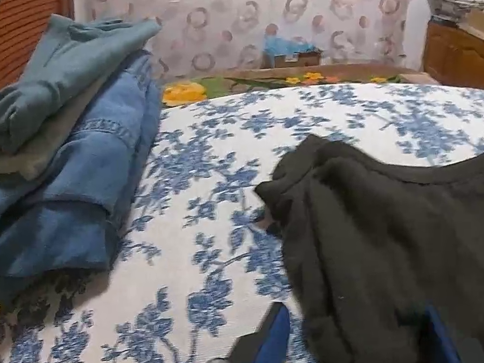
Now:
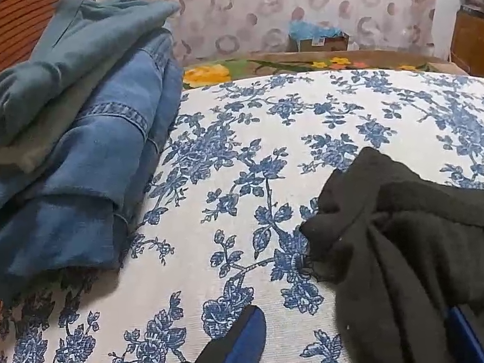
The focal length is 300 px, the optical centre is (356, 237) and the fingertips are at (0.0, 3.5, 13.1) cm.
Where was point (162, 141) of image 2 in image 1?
[145, 157]
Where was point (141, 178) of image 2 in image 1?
[129, 189]
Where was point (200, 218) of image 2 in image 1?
[183, 223]
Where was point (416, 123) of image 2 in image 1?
[378, 131]
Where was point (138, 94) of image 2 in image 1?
[125, 111]
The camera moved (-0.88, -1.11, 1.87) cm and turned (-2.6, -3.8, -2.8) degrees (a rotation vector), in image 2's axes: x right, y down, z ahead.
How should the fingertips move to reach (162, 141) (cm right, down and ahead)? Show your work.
Match in image 1: (145, 157)
Lens distortion: too large to triangulate
Depth by eye ≈ 19.5 cm
Right of the camera ≈ -15.6 cm
Down from the camera ≈ -7.7 cm
From the fingertips = (right, down, depth) − fingertips = (-15.6, -7.7, 19.5) − (0.0, 3.5, 13.1) = (-15.6, -11.2, 6.4) cm
Between the fingers? no
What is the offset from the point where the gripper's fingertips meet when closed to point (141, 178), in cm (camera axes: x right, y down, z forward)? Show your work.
Match in image 1: (129, 189)
Lens distortion: too large to triangulate
Depth by eye ≈ 15.6 cm
Right of the camera ≈ -14.1 cm
Down from the camera ≈ -3.8 cm
From the fingertips = (right, down, depth) − fingertips = (-14.1, -3.8, 15.6) − (0.0, 3.5, 13.1) = (-14.1, -7.3, 2.5) cm
Between the fingers? no
